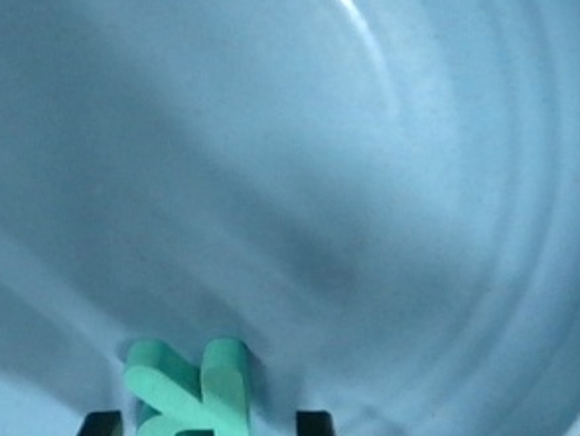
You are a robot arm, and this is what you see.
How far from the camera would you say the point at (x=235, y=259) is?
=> 147mm
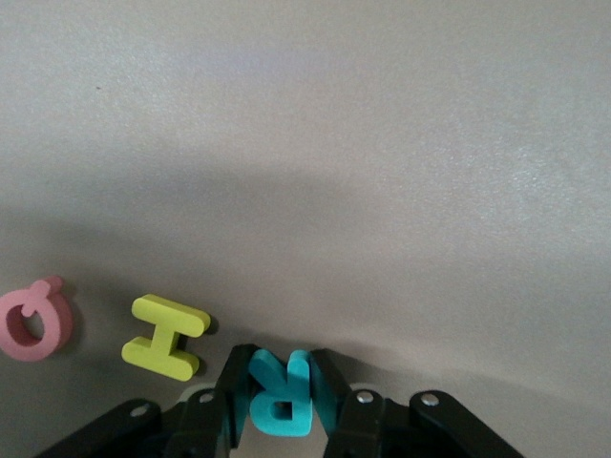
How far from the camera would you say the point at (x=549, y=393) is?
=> 146mm
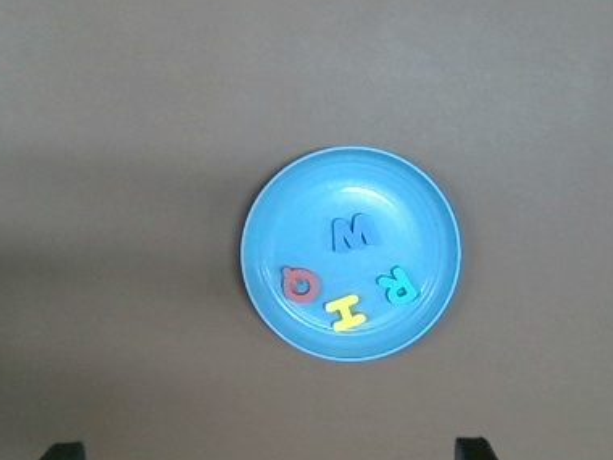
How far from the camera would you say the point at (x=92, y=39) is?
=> 553mm
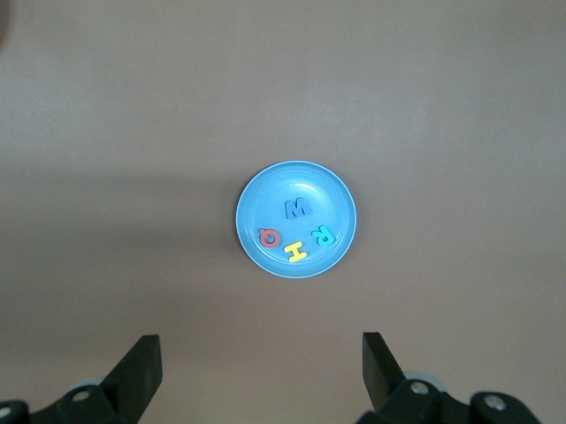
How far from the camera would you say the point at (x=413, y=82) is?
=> 544mm
